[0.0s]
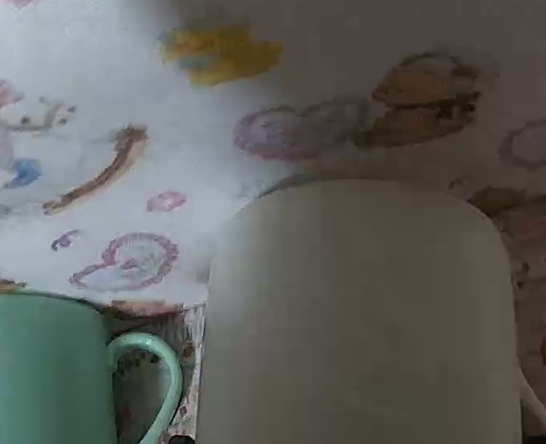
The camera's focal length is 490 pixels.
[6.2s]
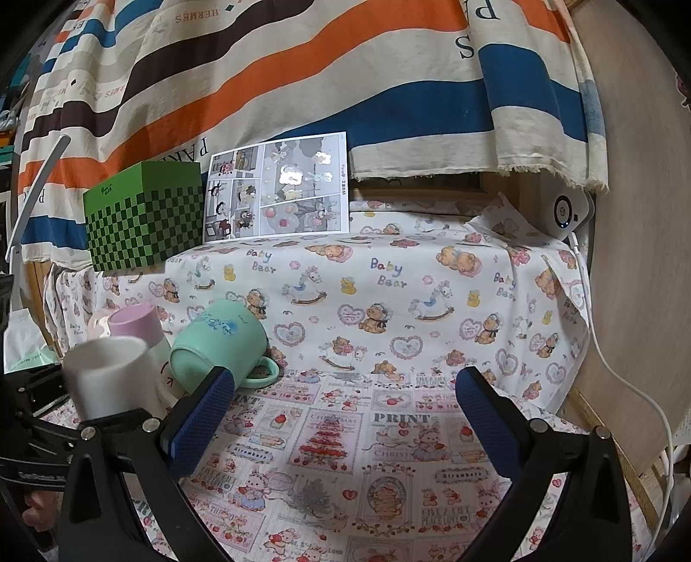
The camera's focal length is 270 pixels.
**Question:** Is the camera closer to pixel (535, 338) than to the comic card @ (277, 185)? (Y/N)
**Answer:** Y

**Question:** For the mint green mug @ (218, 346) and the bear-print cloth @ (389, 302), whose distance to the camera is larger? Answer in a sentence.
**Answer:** The bear-print cloth, it's more distant.

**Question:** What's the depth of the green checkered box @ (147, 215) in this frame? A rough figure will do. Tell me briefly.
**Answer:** 25 centimeters or so.

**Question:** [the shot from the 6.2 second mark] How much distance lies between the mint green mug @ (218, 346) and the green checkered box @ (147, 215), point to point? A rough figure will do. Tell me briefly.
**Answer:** 19 centimeters

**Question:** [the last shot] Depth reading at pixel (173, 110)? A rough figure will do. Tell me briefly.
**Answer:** Roughly 29 centimeters from the viewpoint.

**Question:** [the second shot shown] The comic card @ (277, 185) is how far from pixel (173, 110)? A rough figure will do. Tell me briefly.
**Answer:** ~24 centimeters

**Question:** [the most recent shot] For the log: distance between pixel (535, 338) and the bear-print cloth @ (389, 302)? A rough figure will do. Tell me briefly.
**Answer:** ~19 centimeters

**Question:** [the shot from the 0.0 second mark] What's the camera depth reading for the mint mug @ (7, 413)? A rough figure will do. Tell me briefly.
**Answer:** Estimated at 13 centimeters.

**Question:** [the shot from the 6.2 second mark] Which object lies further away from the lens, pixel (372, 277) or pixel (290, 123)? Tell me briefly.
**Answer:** Looks like pixel (290, 123).

